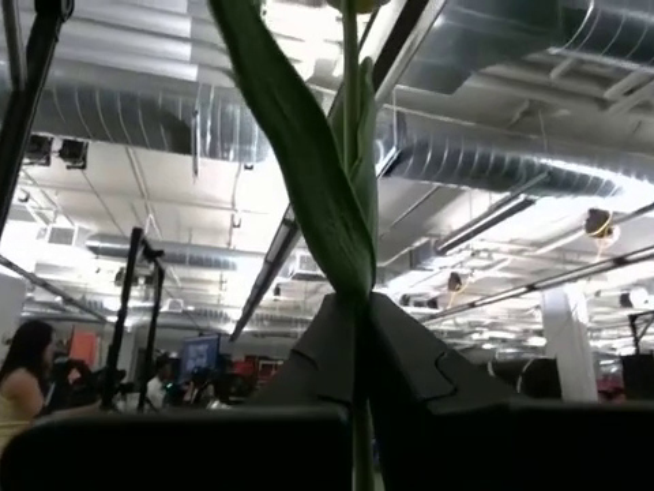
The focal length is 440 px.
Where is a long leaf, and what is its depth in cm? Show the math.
Pixel: (286, 111)
Endpoints: (275, 155), (330, 131)
Apparent span = sqrt((330 - 275)^2 + (155 - 131)^2) = 60 px
Real span: about 1.3 cm
Distance = focal length * real span / apparent span = 440 * 1.3 / 60 = 9.5 cm
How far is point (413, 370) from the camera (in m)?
0.07
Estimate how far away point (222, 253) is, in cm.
533.3
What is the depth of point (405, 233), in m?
5.06
